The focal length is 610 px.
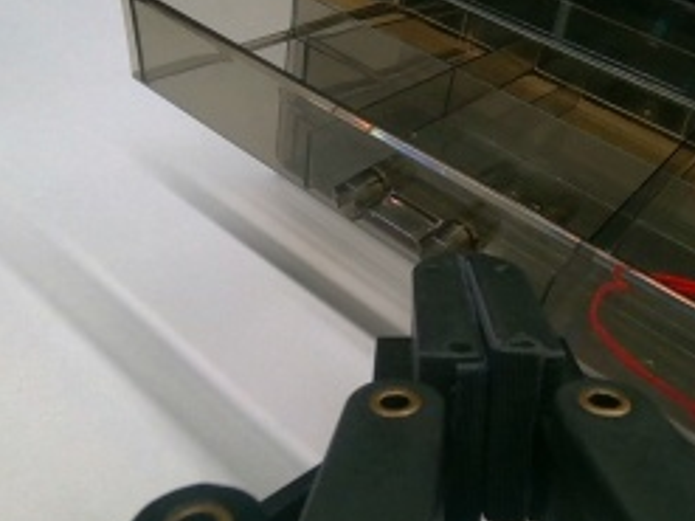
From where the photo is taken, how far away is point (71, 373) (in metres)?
0.195

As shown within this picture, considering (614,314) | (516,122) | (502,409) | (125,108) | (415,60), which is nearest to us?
(502,409)

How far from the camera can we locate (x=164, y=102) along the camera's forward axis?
1.083ft

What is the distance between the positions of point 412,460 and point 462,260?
5.0 cm

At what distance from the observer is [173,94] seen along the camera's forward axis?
0.634 ft

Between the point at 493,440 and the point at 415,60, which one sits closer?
the point at 493,440

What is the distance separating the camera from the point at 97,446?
0.177 m

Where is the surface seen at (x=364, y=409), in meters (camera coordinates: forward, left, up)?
(0.068, -0.002, -0.017)

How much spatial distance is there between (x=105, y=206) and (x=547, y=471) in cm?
22.8

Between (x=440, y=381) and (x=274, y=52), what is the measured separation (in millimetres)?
193

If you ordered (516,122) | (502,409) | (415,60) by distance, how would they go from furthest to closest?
(415,60) → (516,122) → (502,409)

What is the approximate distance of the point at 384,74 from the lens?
9.00 inches

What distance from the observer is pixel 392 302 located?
23.8 cm

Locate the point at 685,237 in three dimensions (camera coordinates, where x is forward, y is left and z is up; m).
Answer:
(0.179, -0.104, 0.007)

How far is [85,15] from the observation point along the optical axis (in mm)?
401

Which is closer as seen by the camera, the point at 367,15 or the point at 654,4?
the point at 367,15

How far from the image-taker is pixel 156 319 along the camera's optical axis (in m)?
0.216

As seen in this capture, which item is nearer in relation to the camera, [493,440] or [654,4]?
[493,440]

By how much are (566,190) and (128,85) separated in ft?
0.808

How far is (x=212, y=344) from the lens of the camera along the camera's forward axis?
211 mm

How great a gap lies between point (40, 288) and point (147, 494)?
9.0 centimetres

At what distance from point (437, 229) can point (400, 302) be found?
10.7 centimetres

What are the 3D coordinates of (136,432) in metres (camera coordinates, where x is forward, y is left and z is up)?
(0.182, 0.060, -0.049)
